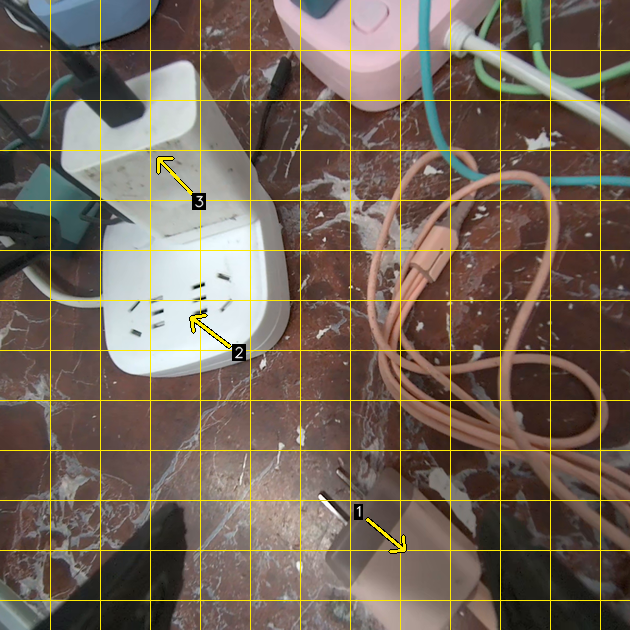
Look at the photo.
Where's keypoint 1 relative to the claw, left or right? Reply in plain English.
Going by the photo, right.

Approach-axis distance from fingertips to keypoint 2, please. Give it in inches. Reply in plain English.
Approx. 3.7 in.

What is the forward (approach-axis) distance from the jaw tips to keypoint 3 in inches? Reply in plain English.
3.0 in forward.

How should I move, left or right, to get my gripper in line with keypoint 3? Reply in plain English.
It's left for keypoint 3.

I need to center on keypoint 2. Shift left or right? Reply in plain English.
Left, that's it.

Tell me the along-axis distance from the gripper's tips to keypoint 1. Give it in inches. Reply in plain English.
About 0.8 in along the axis.

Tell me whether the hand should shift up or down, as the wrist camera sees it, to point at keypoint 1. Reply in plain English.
Down, in the image.

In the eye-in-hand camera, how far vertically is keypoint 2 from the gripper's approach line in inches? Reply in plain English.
Should be 0.4 in up.

